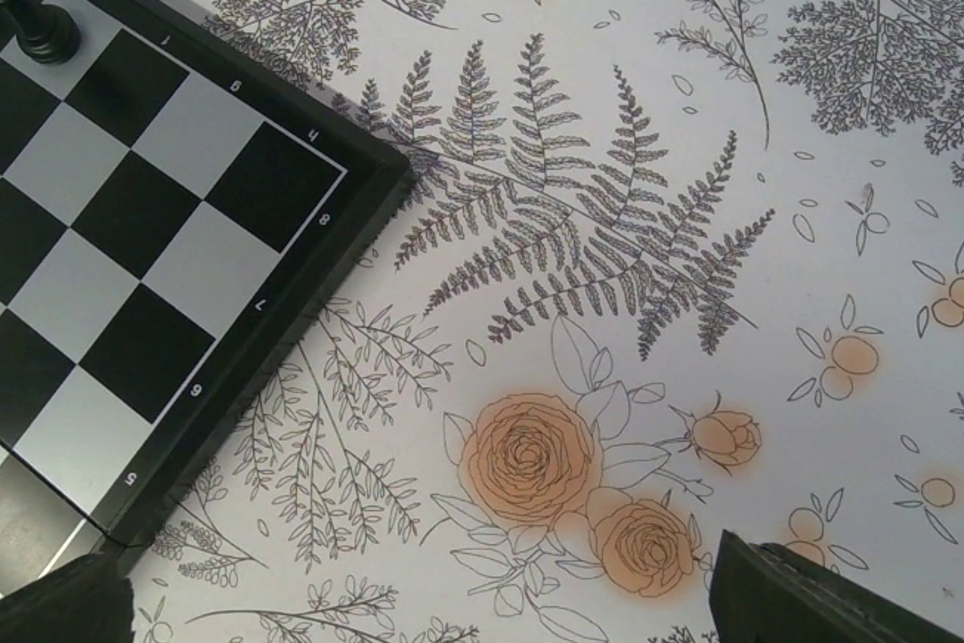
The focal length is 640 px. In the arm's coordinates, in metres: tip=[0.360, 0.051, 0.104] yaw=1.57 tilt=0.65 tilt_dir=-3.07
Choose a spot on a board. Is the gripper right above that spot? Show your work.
Board: at (85, 225)
Spot straight below the gripper: (456, 541)
Gap right in the picture ≈ -0.116 m
Gap up in the picture ≈ 0.097 m
Picture right, in the arm's axes = (cos(yaw), sin(yaw)) = (cos(1.57), sin(1.57)) = (0.001, 1.000)
Picture up, in the arm's axes = (-sin(yaw), cos(yaw)) = (-1.000, 0.001)
Move = gap right * picture right + gap up * picture up = -0.116 * (0.001, 1.000) + 0.097 * (-1.000, 0.001) = (-0.097, -0.116) m
New position = tip + move = (0.360, 0.051) + (-0.097, -0.116) = (0.263, -0.065) m
Length of the move = sqrt((-0.097)^2 + (-0.116)^2) = 0.151 m
Lined up (within 0.02 m)? 0.151 >= 0.02, so no
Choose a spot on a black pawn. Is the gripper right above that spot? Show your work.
Black pawn: at (55, 33)
Spot straight below the gripper: (456, 541)
Gap right in the picture ≈ -0.129 m
Gap up in the picture ≈ 0.161 m
Picture right, in the arm's axes = (cos(yaw), sin(yaw)) = (cos(1.57), sin(1.57)) = (0.001, 1.000)
Picture up, in the arm's axes = (-sin(yaw), cos(yaw)) = (-1.000, 0.001)
Move = gap right * picture right + gap up * picture up = -0.129 * (0.001, 1.000) + 0.161 * (-1.000, 0.001) = (-0.161, -0.129) m
New position = tip + move = (0.360, 0.051) + (-0.161, -0.129) = (0.199, -0.078) m
Length of the move = sqrt((-0.161)^2 + (-0.129)^2) = 0.206 m
Lined up (within 0.02 m)? 0.206 >= 0.02, so no
